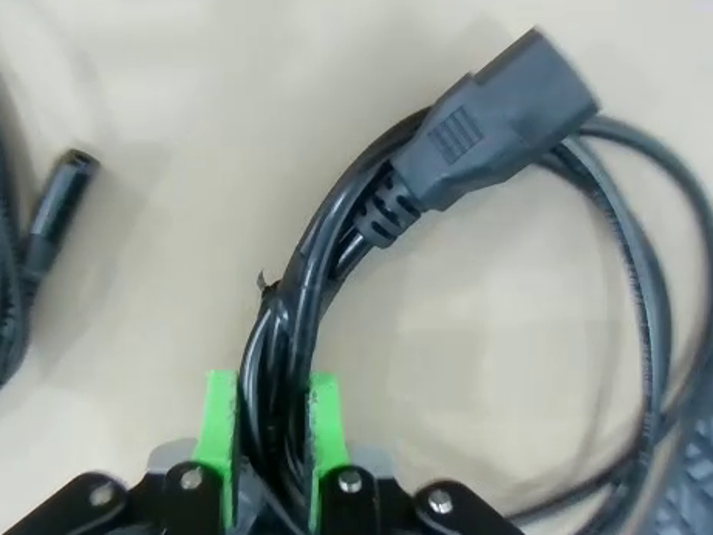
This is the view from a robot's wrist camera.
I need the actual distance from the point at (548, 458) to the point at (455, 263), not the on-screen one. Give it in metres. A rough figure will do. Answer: 0.09
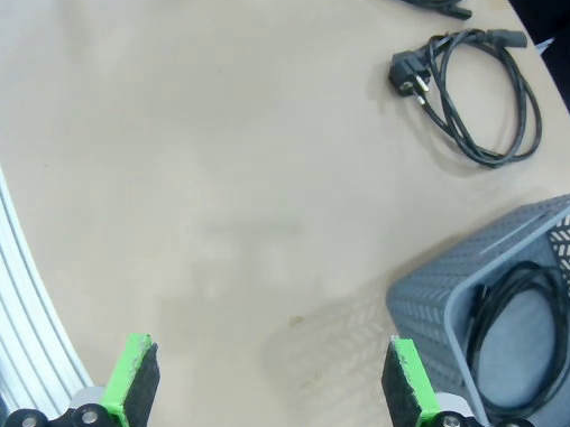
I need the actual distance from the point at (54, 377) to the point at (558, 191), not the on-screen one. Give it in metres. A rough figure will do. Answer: 0.66
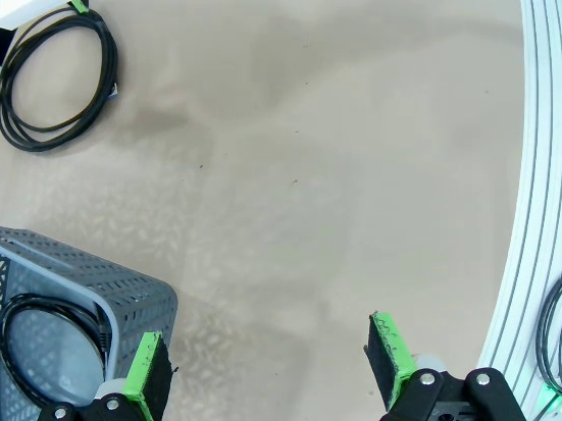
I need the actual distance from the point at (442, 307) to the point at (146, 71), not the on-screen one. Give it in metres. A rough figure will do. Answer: 0.35
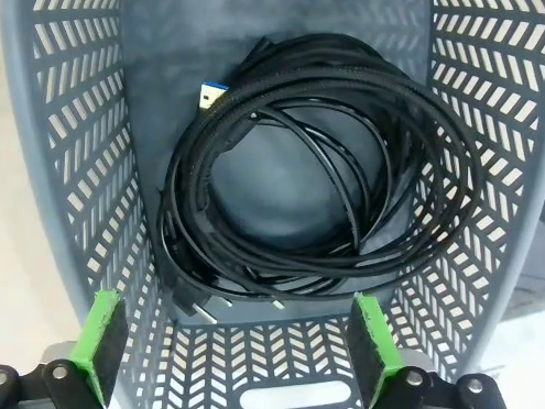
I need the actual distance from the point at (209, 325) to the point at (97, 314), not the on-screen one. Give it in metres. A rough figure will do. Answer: 0.24
